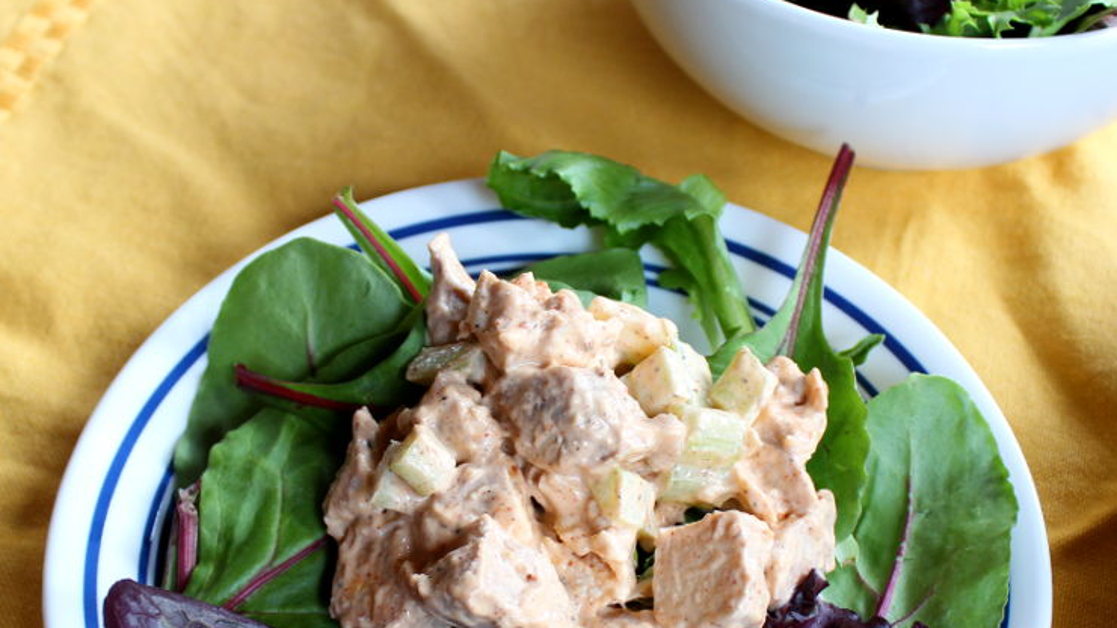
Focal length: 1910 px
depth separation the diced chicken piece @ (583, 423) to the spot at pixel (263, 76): 126 mm.
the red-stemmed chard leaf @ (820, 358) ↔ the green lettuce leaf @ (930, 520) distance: 40 mm.
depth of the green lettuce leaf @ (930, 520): 371 mm.
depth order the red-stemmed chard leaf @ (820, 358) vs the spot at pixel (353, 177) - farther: The spot at pixel (353, 177).
